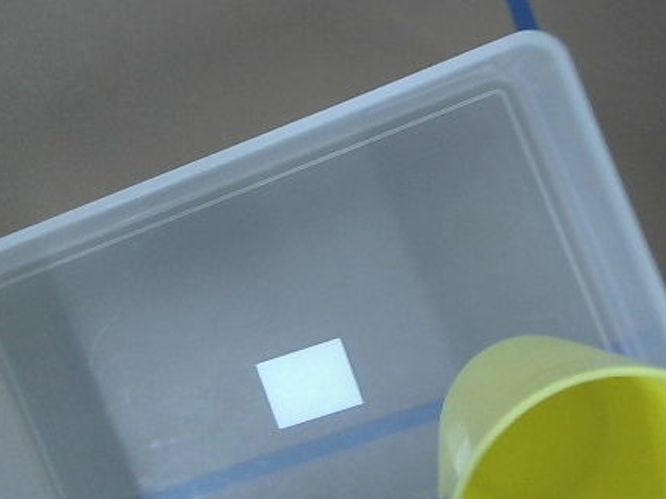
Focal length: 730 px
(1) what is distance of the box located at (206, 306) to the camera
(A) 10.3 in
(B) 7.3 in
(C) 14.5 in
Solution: C
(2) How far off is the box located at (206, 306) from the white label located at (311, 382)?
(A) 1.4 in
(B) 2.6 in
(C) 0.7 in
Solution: B
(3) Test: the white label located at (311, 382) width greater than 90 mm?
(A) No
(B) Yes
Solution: A
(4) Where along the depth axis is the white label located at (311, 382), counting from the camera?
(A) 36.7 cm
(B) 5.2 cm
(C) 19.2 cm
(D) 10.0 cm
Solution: A
